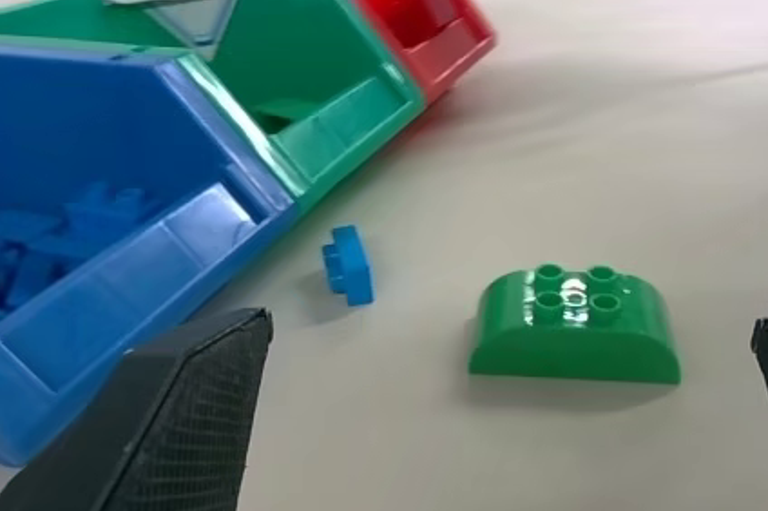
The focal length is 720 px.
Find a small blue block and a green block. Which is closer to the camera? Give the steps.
Small blue block: pixel (345, 258), depth ≈ 25.3 cm
Green block: pixel (595, 325), depth ≈ 20.8 cm
Comparison: 20.8 < 25.3
Closer: green block
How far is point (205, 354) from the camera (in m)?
0.079
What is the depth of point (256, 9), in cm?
34.6
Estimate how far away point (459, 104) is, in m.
0.425
